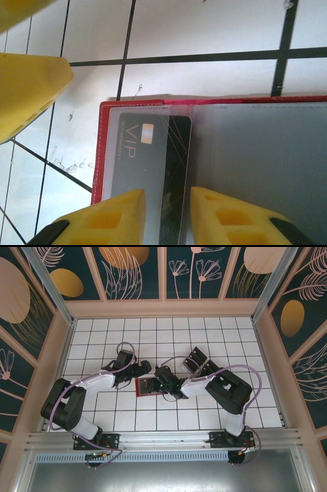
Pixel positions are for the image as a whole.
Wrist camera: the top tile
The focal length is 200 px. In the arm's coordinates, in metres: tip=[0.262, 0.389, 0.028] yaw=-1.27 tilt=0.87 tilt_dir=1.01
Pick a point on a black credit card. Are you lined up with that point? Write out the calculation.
Black credit card: pixel (148, 163)
Where the gripper would land if it went straight down: (179, 195)
Error right in the picture: about -0.020 m
Error up in the picture: about 0.016 m
Picture right, in the arm's axes = (cos(yaw), sin(yaw)) = (cos(-1.27), sin(-1.27)) = (0.296, -0.955)
Picture up, in the arm's axes = (-sin(yaw), cos(yaw)) = (0.955, 0.296)
Move = error right * picture right + error up * picture up = -0.020 * (0.296, -0.955) + 0.016 * (0.955, 0.296) = (0.009, 0.024) m
Goal = tip + move = (0.262, 0.389) + (0.009, 0.024) = (0.271, 0.413) m
Distance to move = sqrt(0.009^2 + 0.024^2) = 0.026 m
Lined up (within 0.02 m)? 0.026 >= 0.02, so no
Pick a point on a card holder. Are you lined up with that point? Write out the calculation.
Card holder: pixel (105, 152)
Where the gripper would land if it went straight down: (179, 195)
Error right in the picture: about -0.061 m
Error up in the picture: about 0.023 m
Picture right, in the arm's axes = (cos(yaw), sin(yaw)) = (cos(-1.27), sin(-1.27)) = (0.296, -0.955)
Picture up, in the arm's axes = (-sin(yaw), cos(yaw)) = (0.955, 0.296)
Move = error right * picture right + error up * picture up = -0.061 * (0.296, -0.955) + 0.023 * (0.955, 0.296) = (0.004, 0.065) m
Goal = tip + move = (0.262, 0.389) + (0.004, 0.065) = (0.266, 0.454) m
Distance to move = sqrt(0.004^2 + 0.065^2) = 0.065 m
Lined up (within 0.02 m)? 0.065 >= 0.02, so no
